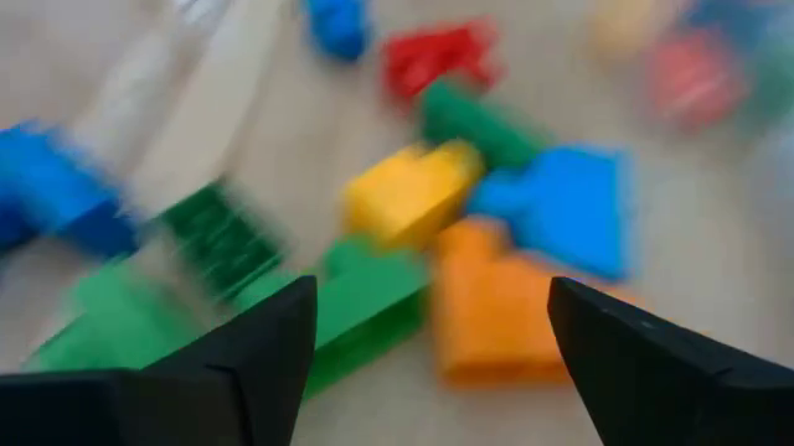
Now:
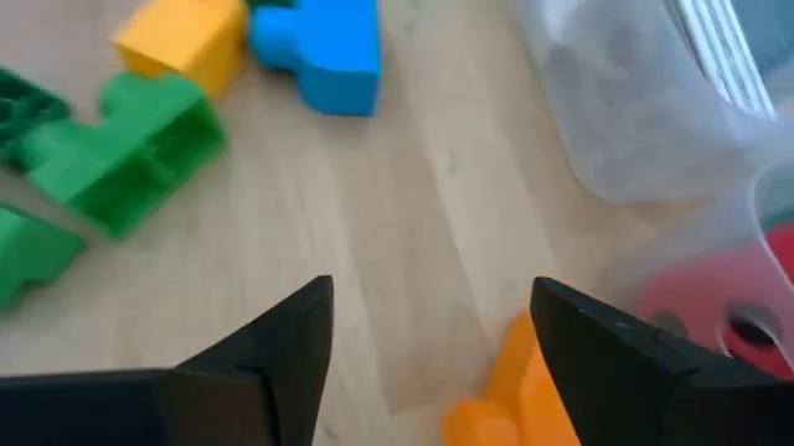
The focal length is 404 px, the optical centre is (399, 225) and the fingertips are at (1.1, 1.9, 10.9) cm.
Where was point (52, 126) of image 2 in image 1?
[264, 278]
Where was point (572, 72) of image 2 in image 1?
out of view
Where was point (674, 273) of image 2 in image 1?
out of view
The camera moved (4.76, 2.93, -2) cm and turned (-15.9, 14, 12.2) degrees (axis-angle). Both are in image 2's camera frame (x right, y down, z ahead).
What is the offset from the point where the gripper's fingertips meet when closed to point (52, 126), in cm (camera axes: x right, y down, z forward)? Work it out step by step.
Match in image 1: (264, 278)
Lens distortion: small
Without the rotation = (264, 278) rotated by (15.9, -14, -12.2) degrees = (148, 207)
Parallax in x = 148 - 52 = 96 px
Pixels from centre = 148 - 399 = -251 px
Depth = (focal length * move right - pixels from centre * move ahead) / parallax = (404 * 4.76 - (-251) * (-2)) / 96 = (1923.04 - 502) / 96 = 1421.04 / 96 = 14.8 cm
Right of the camera ≈ -12.9 cm
Down from the camera ≈ -3.7 cm
Offset = (right, down, depth) - fingertips = (-12.9, -3.7, 14.8) - (1.1, 1.9, 10.9) = (-14.0, -5.6, 3.9) cm
Between the fingers? no
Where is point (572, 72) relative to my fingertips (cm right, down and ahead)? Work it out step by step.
Match in image 1: out of view, so can't triangulate
Depth ≈ 20.8 cm
Right of the camera ≈ 9.0 cm
Down from the camera ≈ -8.0 cm
Offset = (right, down, depth) - fingertips = (9.0, -8.0, 20.8) - (1.1, 1.9, 10.9) = (7.9, -9.9, 9.9) cm
Between the fingers? no
